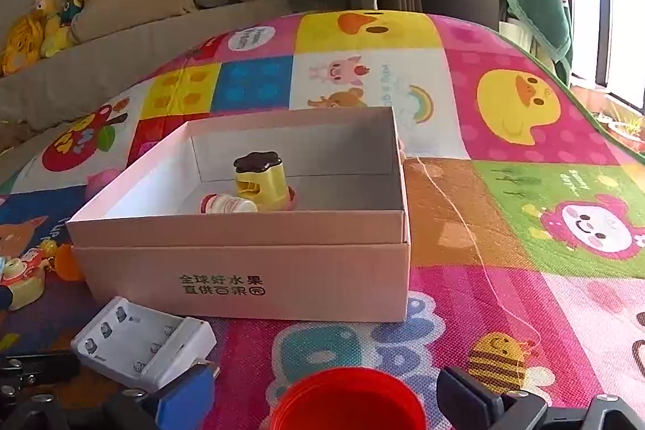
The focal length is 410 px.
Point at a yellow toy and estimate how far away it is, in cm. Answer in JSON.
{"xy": [260, 180], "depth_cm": 31.3}
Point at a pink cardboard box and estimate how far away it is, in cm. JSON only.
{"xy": [240, 279], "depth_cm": 21.7}
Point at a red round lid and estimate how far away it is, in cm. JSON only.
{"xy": [349, 423], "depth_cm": 17.1}
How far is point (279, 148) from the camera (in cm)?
37.0
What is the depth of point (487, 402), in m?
0.096
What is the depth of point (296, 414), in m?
0.172
